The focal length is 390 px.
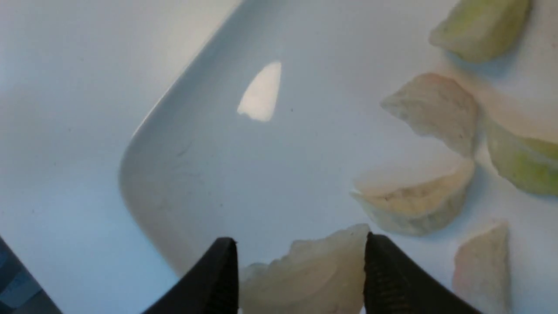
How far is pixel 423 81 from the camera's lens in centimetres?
19.5

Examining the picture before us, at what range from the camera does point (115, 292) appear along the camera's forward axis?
24.9 cm

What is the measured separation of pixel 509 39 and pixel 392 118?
64mm

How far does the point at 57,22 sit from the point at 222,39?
0.120m

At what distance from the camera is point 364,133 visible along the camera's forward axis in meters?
0.210

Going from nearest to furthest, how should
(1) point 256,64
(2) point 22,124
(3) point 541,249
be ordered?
1. (3) point 541,249
2. (1) point 256,64
3. (2) point 22,124

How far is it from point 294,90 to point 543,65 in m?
0.122

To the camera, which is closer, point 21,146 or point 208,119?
point 208,119

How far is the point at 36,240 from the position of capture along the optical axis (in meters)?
0.263

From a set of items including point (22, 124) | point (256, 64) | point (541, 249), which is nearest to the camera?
point (541, 249)

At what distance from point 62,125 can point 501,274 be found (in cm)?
26.9

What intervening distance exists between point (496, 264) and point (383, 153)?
7.5 cm

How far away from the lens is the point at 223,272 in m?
0.097

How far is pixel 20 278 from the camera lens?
0.271 meters

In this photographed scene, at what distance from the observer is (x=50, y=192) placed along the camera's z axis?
26.0cm

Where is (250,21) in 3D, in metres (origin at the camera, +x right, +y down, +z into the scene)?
(-0.021, -0.080, 0.223)

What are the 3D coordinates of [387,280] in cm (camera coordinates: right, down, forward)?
(2.4, 2.8, 9.4)

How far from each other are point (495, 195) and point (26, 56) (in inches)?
11.75

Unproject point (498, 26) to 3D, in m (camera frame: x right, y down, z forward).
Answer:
(0.096, -0.063, 0.182)

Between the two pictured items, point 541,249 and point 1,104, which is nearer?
point 541,249

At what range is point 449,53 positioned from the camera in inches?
7.87

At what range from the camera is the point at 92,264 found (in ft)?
0.829

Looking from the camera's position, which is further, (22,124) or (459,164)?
(22,124)
